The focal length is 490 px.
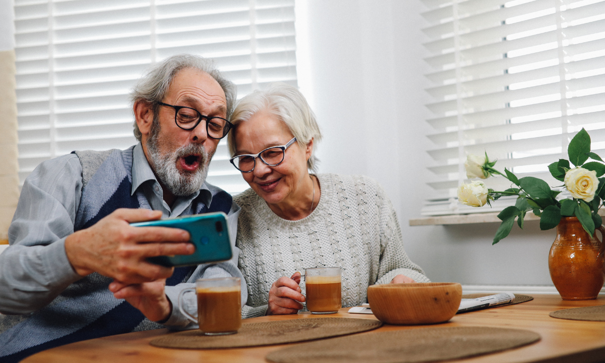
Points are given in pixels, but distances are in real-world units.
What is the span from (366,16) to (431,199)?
31.4 inches

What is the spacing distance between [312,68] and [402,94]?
397 mm

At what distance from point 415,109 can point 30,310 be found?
1566mm

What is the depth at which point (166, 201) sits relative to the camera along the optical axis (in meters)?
1.53

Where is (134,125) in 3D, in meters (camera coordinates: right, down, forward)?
(-0.57, -0.19, 1.68)

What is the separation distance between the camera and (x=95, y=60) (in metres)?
2.18

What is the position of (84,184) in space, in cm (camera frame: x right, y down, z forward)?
(-58, 1, 132)

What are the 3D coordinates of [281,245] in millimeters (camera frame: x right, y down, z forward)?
(-67, 207, 1581)

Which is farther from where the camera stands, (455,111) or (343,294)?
(455,111)

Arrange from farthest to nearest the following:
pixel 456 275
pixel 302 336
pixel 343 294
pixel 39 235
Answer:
pixel 456 275 > pixel 343 294 > pixel 39 235 > pixel 302 336

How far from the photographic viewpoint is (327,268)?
3.88 feet

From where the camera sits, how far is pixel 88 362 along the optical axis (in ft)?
2.44

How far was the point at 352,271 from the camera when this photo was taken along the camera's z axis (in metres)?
1.60

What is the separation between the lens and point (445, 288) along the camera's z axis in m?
0.91

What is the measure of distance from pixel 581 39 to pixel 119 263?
5.42 feet

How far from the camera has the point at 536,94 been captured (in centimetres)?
174

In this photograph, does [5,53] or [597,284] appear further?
[5,53]

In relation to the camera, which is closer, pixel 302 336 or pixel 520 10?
pixel 302 336

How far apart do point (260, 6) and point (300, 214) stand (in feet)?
3.12

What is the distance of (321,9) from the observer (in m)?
2.04

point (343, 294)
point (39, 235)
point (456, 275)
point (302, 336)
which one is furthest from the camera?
point (456, 275)

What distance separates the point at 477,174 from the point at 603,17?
77 cm

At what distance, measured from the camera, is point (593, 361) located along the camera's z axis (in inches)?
26.7
